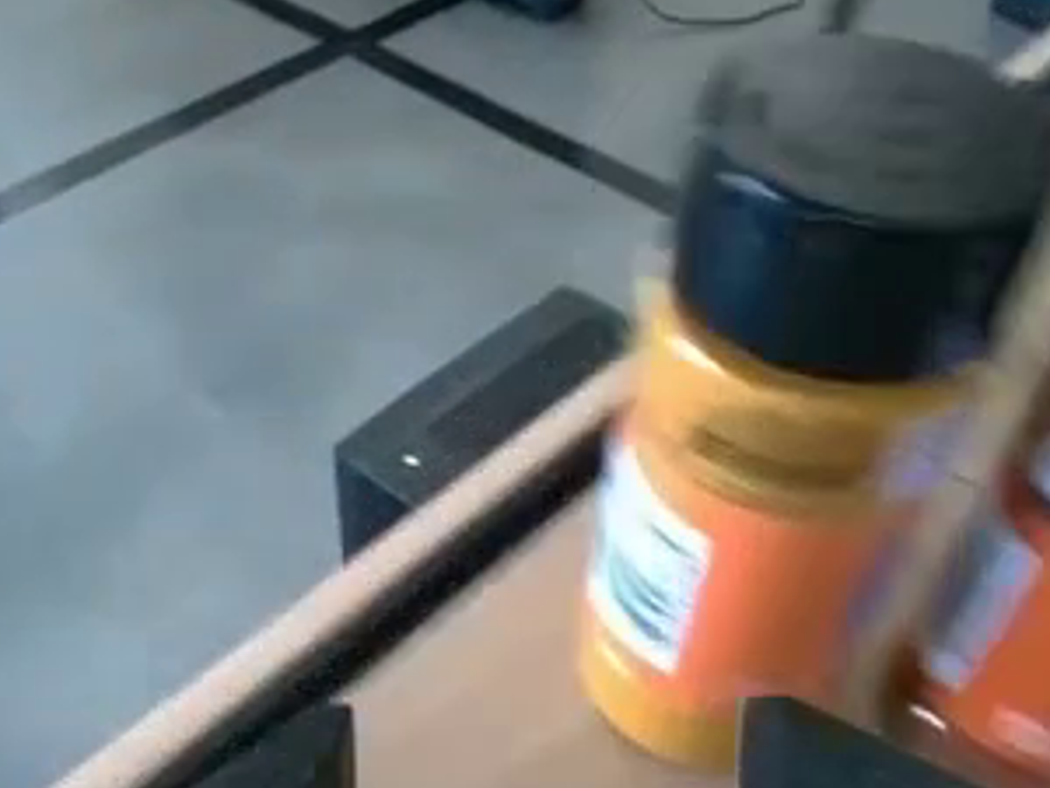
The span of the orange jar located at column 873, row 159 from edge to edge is four centimetres.
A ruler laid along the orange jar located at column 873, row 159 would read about eleven centimetres.
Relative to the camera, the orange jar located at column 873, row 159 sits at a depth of twelve centimetres.
